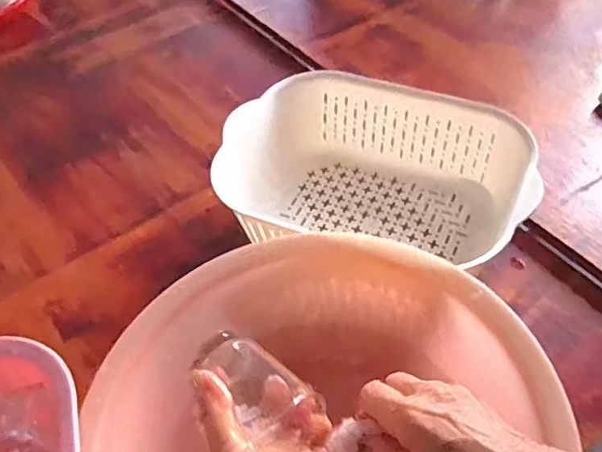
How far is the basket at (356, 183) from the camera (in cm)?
58.0
